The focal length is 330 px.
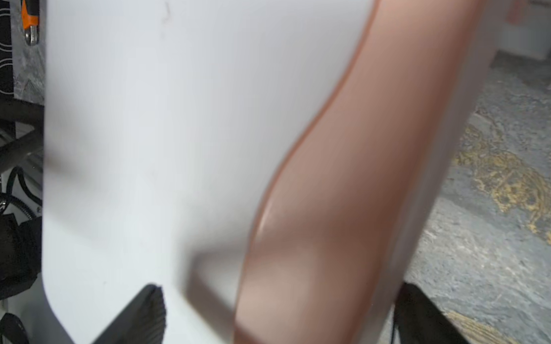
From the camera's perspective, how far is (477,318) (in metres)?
0.213

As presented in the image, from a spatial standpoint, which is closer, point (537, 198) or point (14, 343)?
point (537, 198)

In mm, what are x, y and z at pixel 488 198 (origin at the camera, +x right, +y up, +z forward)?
(121, -13, 191)

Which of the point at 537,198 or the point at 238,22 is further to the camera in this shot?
the point at 537,198

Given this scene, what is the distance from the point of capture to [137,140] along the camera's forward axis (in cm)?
10.6

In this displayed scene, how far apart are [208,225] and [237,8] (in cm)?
5.7

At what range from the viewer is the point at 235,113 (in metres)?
0.079

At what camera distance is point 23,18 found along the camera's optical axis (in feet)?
1.459

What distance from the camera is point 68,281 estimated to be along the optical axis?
0.553 ft

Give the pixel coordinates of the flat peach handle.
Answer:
(429, 31)

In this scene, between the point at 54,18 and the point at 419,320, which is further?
the point at 54,18

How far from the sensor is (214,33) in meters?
0.075

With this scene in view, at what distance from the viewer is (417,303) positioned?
88mm

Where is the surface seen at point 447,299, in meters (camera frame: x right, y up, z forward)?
(0.108, -0.072, 0.221)

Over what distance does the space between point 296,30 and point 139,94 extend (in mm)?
56

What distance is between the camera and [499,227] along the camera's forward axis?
19.2 cm

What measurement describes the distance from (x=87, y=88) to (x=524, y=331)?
0.250m
